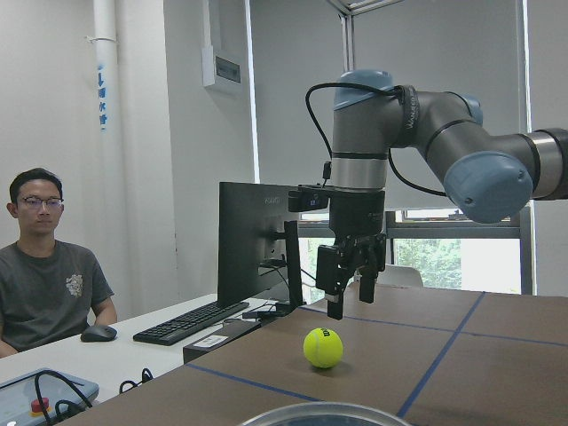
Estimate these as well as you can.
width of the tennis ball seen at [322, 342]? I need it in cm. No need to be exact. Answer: Approx. 7 cm
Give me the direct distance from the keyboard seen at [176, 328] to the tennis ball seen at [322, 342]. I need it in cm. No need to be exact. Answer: Approx. 69 cm
